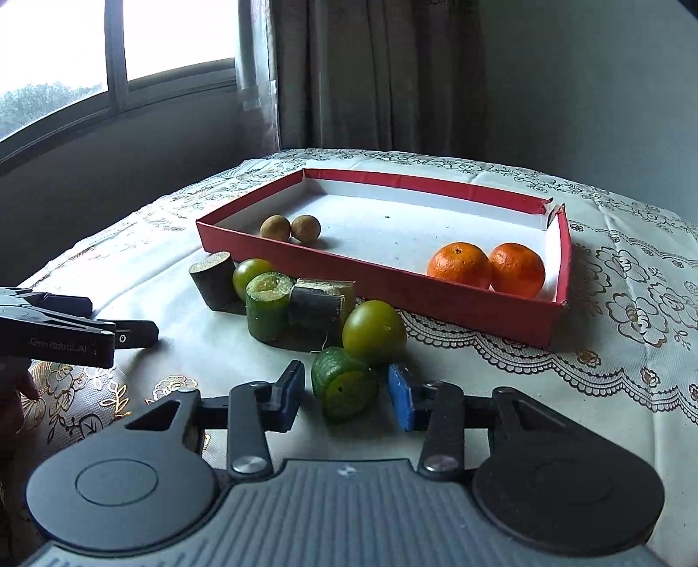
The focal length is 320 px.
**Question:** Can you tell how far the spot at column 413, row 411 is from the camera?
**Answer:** 3.5 inches

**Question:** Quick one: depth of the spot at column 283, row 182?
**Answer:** 15.2 inches

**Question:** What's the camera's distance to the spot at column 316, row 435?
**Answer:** 5.6 inches

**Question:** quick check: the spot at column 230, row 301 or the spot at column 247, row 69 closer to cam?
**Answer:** The spot at column 230, row 301

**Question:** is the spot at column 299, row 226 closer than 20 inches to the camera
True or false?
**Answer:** True

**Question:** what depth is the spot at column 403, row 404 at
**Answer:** 3.9 inches

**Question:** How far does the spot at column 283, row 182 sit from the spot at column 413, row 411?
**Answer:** 14.0 inches

